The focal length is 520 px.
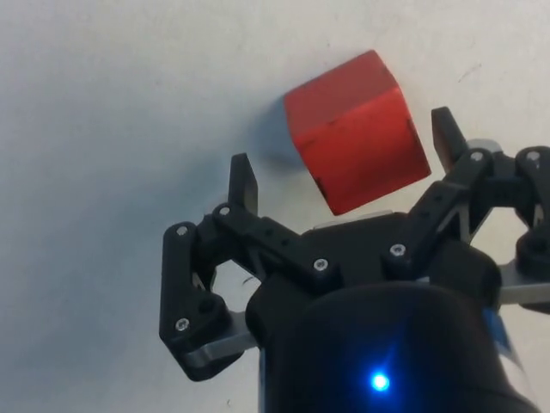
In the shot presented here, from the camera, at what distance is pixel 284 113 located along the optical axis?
273mm

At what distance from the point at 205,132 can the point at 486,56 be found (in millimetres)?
147

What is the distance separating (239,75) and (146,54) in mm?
45

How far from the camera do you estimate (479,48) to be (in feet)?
0.853

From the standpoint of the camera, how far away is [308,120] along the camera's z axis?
0.233 metres

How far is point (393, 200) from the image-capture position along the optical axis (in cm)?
30.9

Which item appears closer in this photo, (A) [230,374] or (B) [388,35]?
(B) [388,35]

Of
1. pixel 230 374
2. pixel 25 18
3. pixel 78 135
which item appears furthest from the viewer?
pixel 230 374

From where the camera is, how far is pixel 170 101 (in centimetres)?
26.5

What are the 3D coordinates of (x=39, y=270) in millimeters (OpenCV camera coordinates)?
(-144, 33, 321)

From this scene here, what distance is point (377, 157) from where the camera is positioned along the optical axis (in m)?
0.233

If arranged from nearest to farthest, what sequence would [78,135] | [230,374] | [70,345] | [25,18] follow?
[25,18], [78,135], [70,345], [230,374]

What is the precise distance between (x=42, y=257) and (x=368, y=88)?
21.6 centimetres

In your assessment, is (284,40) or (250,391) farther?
(250,391)

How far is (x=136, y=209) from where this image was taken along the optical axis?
0.987ft

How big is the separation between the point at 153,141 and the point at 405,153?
0.131m

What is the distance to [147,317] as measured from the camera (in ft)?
1.152

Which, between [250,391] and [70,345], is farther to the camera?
[250,391]

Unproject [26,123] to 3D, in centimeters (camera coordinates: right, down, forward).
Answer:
(-12.7, -4.7, 26.7)

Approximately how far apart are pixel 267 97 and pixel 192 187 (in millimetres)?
67

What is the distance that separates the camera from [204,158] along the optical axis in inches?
11.21

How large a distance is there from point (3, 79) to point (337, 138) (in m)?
0.163

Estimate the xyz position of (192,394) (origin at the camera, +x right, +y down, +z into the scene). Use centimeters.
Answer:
(-6.4, 13.6, 40.0)
